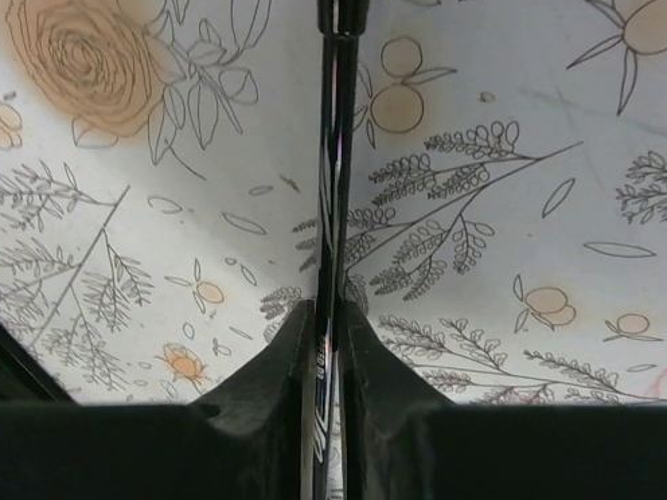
depth to pixel [646, 448] (cm): 3.2
farther item, pixel [96, 332] vs pixel [236, 157]: pixel [96, 332]
pixel [129, 367] depth from viewpoint (cm): 21.5
pixel [414, 0] vs pixel [323, 247] nearer: pixel [414, 0]
distance from camera to pixel [143, 143] (cm): 13.7
true distance pixel [323, 247] to pixel [96, 332] (cm): 12.1
